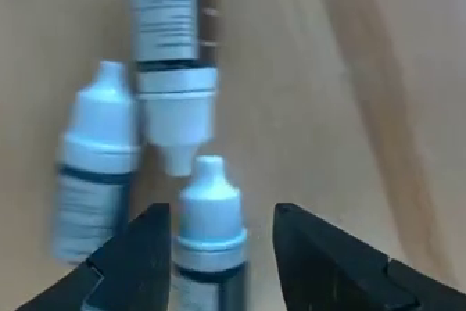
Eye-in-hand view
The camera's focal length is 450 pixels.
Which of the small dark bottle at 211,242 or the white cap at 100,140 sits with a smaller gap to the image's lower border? The small dark bottle
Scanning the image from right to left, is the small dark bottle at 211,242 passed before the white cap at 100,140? Yes
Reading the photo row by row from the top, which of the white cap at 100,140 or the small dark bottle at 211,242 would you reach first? The white cap
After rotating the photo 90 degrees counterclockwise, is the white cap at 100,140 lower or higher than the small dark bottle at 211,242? Lower
